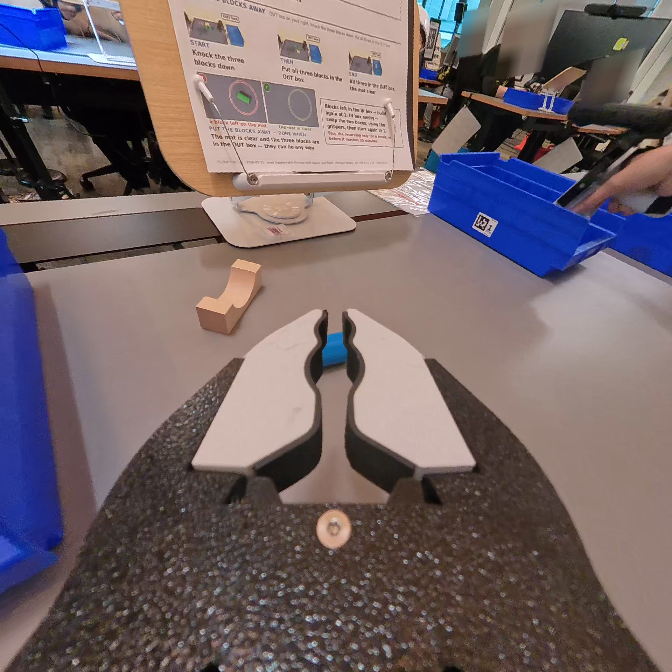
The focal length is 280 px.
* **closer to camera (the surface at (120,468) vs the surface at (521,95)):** surface at (120,468)
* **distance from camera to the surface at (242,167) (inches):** 12
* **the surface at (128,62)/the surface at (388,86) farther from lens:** surface at (128,62)
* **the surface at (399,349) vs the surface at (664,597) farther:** surface at (664,597)
